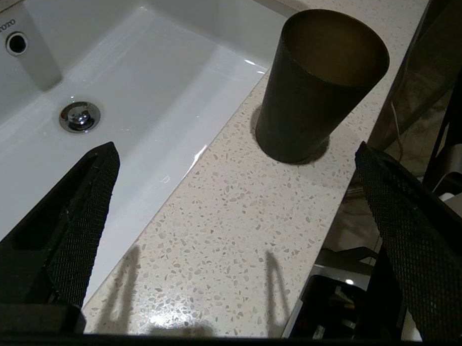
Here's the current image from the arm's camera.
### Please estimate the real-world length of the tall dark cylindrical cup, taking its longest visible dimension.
12.4 cm

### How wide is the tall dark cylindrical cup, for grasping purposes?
7.0 cm

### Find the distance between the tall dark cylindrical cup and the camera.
25.5 cm

